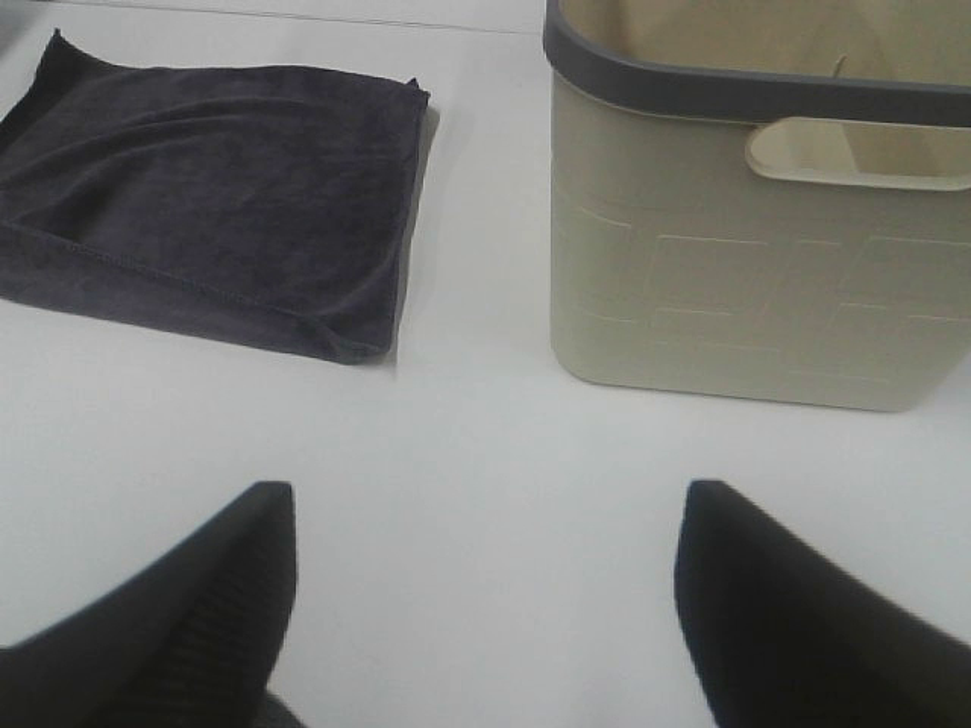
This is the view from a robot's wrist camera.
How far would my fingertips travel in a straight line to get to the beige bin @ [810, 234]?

25.3 centimetres

